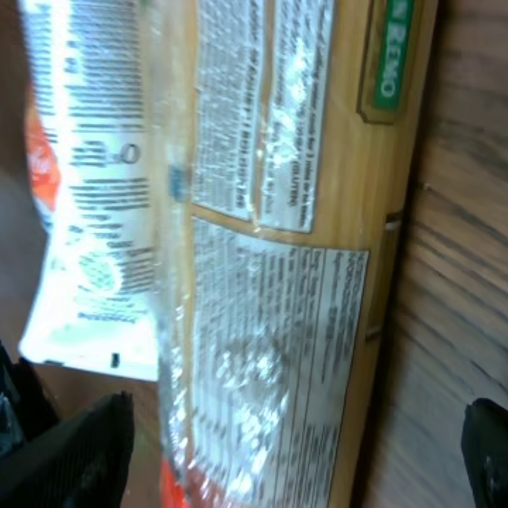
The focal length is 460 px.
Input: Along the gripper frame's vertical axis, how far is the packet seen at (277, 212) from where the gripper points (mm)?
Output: up 38
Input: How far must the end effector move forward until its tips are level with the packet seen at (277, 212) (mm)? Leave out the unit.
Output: 22
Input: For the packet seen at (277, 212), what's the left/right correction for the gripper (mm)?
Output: left 5
